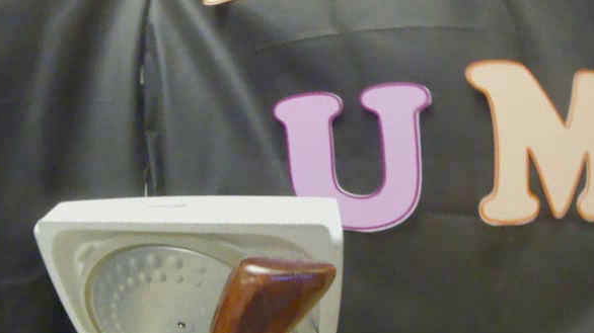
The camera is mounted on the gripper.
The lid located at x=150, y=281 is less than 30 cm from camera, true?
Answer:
Yes.
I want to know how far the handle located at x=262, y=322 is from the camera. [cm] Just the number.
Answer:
8.0
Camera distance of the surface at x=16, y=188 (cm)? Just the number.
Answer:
43.8
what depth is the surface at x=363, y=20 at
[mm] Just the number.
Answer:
580
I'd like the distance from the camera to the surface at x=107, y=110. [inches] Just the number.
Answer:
23.5
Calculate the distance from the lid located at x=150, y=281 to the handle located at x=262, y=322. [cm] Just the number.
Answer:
13.8
